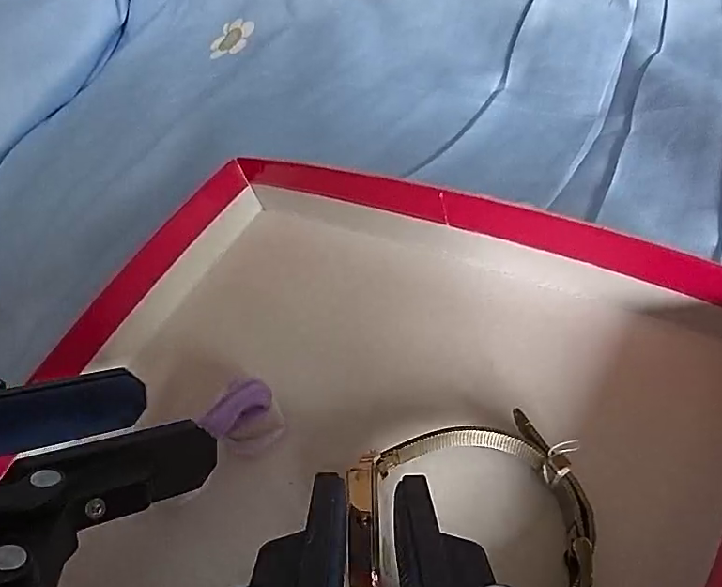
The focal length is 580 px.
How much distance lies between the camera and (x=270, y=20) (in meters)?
0.439

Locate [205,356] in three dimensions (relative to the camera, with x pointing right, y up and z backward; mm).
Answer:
(-56, -22, -202)

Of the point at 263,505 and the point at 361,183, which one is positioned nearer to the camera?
the point at 263,505

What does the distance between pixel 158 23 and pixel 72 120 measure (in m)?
0.142

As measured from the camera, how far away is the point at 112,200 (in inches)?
13.75

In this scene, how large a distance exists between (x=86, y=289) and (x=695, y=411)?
0.289 metres

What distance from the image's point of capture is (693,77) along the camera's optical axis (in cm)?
24.1

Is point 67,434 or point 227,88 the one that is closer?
point 67,434

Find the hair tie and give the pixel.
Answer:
(238, 407)

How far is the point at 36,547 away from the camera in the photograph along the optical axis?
3.37 inches

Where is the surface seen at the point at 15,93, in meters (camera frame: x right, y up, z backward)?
(-0.370, 0.224, -0.518)

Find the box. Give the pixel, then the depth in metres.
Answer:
(486, 209), 0.178 metres

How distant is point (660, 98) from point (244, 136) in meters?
0.238

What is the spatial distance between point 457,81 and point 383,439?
237 mm

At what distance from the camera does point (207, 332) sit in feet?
0.691

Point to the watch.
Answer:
(496, 440)

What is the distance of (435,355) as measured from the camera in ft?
0.573

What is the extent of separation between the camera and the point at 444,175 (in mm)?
266

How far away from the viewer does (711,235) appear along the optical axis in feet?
0.628
